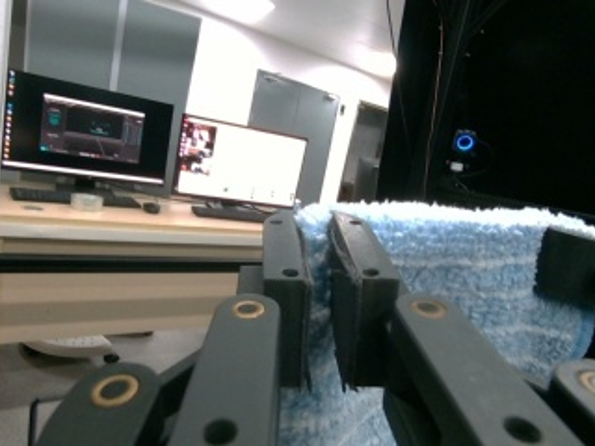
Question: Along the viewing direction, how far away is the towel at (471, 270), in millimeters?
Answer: Around 141 millimeters.

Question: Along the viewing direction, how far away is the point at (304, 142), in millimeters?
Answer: Around 1968 millimeters.

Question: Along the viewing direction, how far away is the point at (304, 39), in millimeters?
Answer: Around 4684 millimeters.

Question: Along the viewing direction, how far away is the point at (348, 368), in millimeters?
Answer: Around 81 millimeters.

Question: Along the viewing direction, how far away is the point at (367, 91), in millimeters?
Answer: Around 5629 millimeters.

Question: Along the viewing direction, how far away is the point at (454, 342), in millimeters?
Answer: Around 62 millimeters.

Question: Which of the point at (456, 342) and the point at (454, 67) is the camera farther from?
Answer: The point at (454, 67).

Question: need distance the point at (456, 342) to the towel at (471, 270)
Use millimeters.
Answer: Around 86 millimeters.

